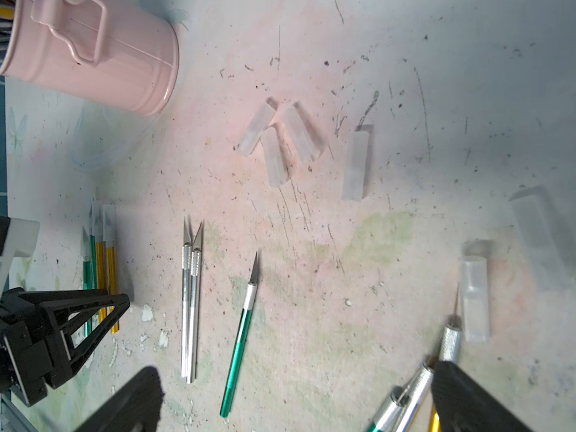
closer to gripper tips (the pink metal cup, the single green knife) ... the single green knife
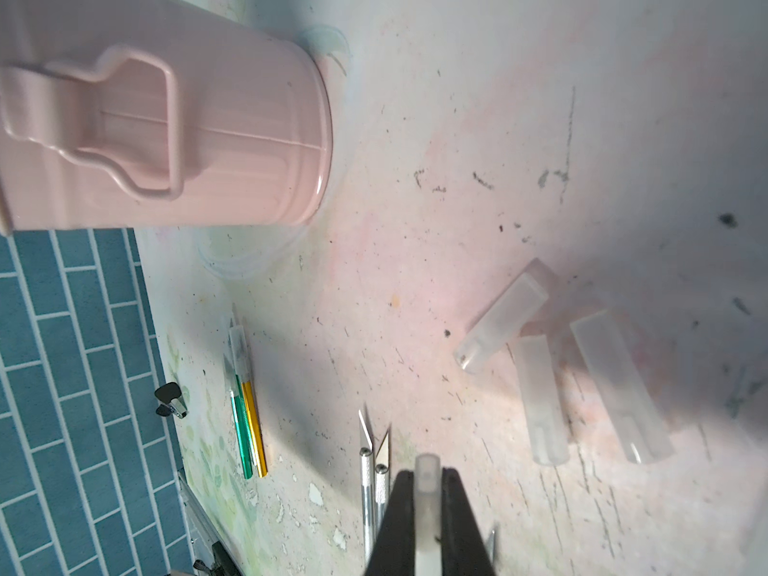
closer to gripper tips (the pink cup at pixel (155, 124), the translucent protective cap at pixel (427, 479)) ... the translucent protective cap
